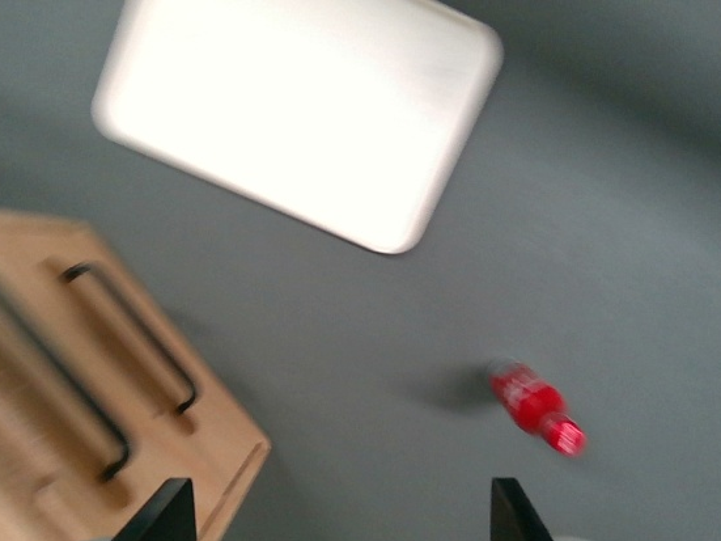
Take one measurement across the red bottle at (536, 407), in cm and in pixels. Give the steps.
Actual span ≈ 5.2 cm
Endpoints: (519, 425), (555, 389)
Apparent span = √((555 − 519)² + (425 − 389)²) = 51 px
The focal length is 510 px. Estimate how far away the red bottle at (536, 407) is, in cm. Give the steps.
Depth = focal length × actual span / apparent span = 510 × 5.2 / 51 = 52.0 cm
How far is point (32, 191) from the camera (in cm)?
57.8
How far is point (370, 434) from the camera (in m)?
0.612
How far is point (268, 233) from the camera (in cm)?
58.3
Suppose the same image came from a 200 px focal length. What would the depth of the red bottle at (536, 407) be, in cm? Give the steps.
Depth = focal length × actual span / apparent span = 200 × 5.2 / 51 = 20.4 cm
